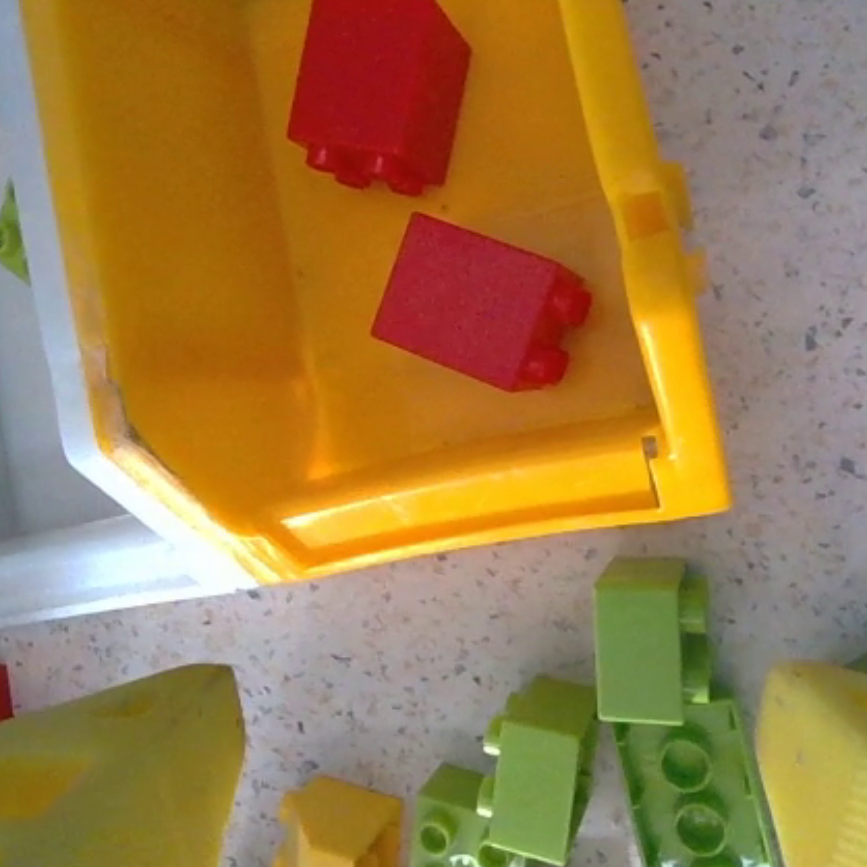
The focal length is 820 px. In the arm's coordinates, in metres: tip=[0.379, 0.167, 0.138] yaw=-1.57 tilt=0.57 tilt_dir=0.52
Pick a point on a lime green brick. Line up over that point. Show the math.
Lime green brick: at (652, 646)
Where the gripper would land: (631, 560)
Gap right in the image ≈ 0.006 m
Gap up in the image ≈ -0.017 m
Image right, in the arm's axes = (cos(yaw), sin(yaw)) = (cos(-1.57), sin(-1.57)) = (0.001, -1.000)
Image up, in the arm's axes = (-sin(yaw), cos(yaw)) = (1.000, 0.001)
Move = gap right × image right + gap up × image up = 0.006 × (0.001, -1.000) + (-0.017) × (1.000, 0.001) = (-0.017, -0.006) m
Target = tip + move = (0.379, 0.167) + (-0.017, -0.006) = (0.362, 0.161) m
Distance to move = √((-0.017)² + (-0.006)²) = 0.018 m
Lined up before the move (within 0.02 m)? 0.018 < 0.02, so yes
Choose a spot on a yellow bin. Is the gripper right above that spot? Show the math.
Yellow bin: at (314, 449)
Where the gripper would land: (631, 560)
Gap right in the image ≈ -0.090 m
Gap up in the image ≈ 0.027 m
Image right, in the arm's axes = (cos(yaw), sin(yaw)) = (cos(-1.57), sin(-1.57)) = (0.001, -1.000)
Image up, in the arm's axes = (-sin(yaw), cos(yaw)) = (1.000, 0.001)
Move = gap right × image right + gap up × image up = -0.090 × (0.001, -1.000) + 0.027 × (1.000, 0.001) = (0.027, 0.090) m
Target = tip + move = (0.379, 0.167) + (0.027, 0.090) = (0.406, 0.257) m
Distance to move = √(0.027² + 0.090²) = 0.094 m
Lined up (within 0.02 m)? 0.094 ≥ 0.02, so no
